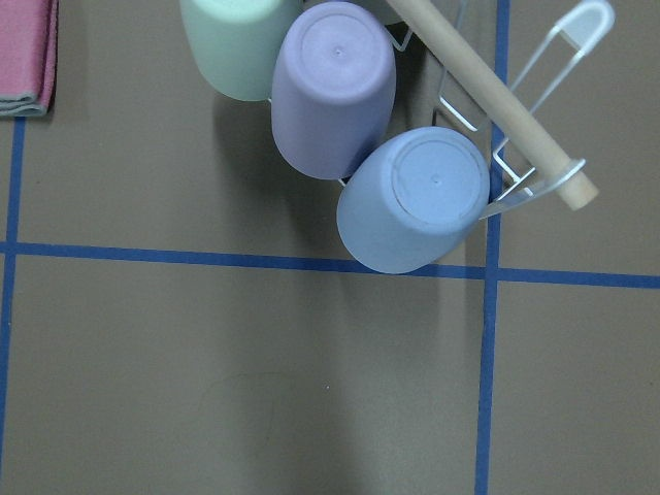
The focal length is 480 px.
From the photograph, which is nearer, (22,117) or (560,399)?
(560,399)

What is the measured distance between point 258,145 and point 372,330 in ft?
0.607

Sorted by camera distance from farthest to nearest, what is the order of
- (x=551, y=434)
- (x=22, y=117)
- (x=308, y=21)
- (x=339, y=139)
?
(x=22, y=117), (x=551, y=434), (x=339, y=139), (x=308, y=21)

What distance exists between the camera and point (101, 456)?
408 mm

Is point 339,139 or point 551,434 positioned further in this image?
point 551,434

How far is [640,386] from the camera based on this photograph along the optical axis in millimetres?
386

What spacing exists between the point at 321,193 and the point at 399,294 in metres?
0.108

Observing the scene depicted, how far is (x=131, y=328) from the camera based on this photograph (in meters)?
0.408

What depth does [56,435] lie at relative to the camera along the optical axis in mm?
410

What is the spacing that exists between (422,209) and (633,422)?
0.298 meters

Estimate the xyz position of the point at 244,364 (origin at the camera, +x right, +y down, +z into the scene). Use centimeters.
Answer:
(-7.2, 10.1, 40.4)

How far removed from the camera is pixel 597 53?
0.397 metres

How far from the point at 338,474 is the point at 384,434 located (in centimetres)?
5.1

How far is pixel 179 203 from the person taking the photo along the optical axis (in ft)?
1.342

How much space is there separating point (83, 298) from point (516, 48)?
0.428 metres

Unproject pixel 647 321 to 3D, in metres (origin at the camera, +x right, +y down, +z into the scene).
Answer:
(0.259, 0.062, 0.387)

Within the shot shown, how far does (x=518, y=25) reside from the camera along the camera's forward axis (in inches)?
15.89

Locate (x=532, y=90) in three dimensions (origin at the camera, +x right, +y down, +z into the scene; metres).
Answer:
(0.170, -0.131, 0.400)

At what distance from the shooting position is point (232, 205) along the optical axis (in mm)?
407

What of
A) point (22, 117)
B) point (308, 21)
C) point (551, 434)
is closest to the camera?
point (308, 21)

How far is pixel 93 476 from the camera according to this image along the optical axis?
1.341ft

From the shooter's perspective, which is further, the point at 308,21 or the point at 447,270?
the point at 447,270

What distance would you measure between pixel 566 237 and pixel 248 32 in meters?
0.295
